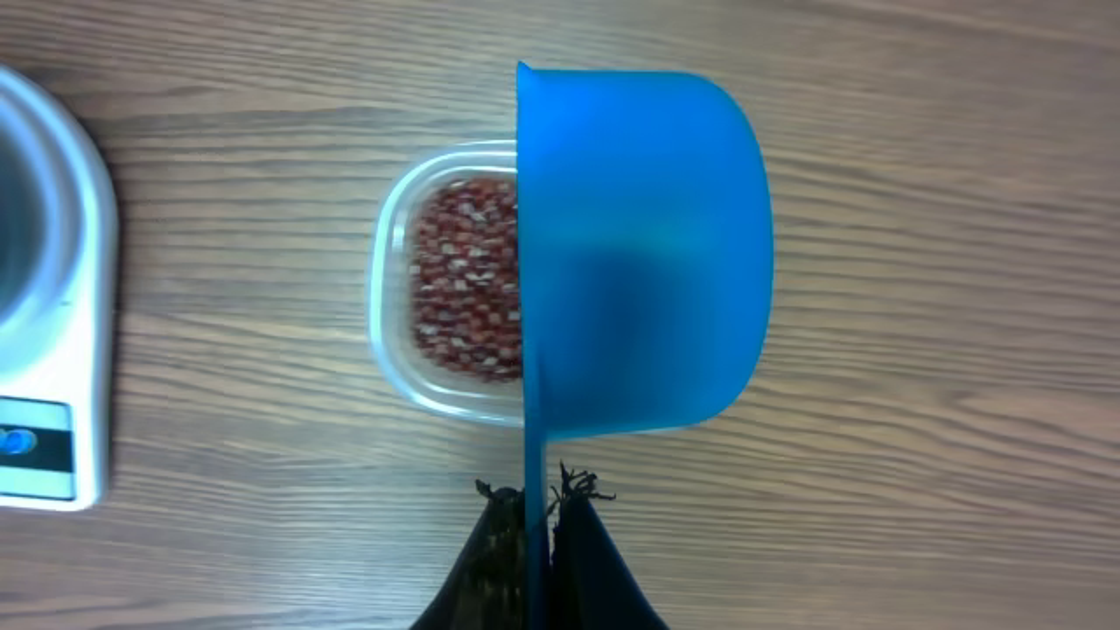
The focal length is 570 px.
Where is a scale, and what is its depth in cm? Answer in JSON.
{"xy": [56, 186], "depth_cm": 25.8}
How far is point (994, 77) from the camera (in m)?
0.312
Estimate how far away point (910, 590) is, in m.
0.342
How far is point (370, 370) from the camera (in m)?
0.310
